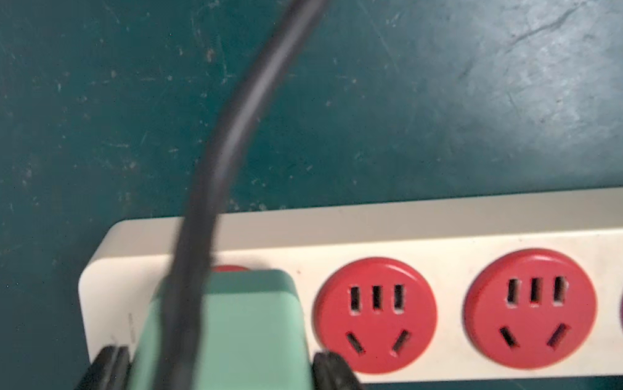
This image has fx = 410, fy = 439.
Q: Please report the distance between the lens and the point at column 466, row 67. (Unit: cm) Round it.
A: 15 centimetres.
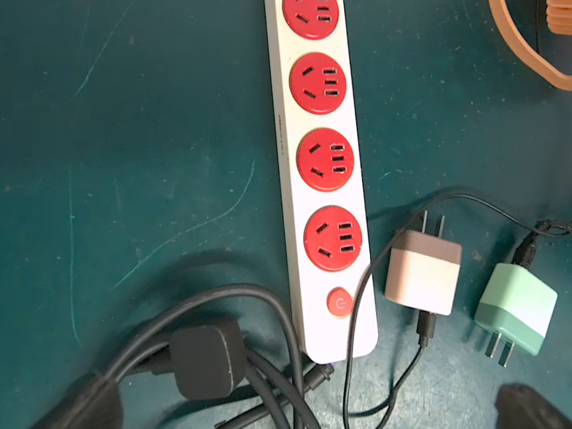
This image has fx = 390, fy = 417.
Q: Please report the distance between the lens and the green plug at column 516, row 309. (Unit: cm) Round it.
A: 26 centimetres.
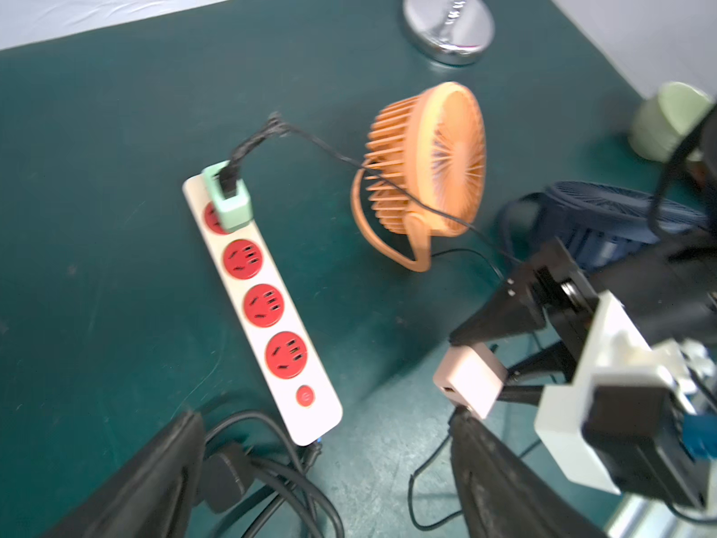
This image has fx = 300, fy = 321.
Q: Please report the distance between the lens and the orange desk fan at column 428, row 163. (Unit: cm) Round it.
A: 25 centimetres.
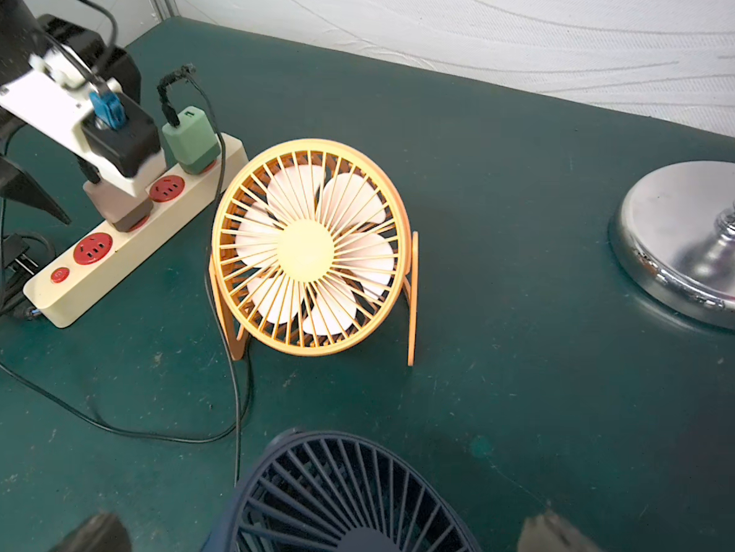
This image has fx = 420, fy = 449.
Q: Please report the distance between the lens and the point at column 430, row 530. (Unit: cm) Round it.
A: 20 centimetres.
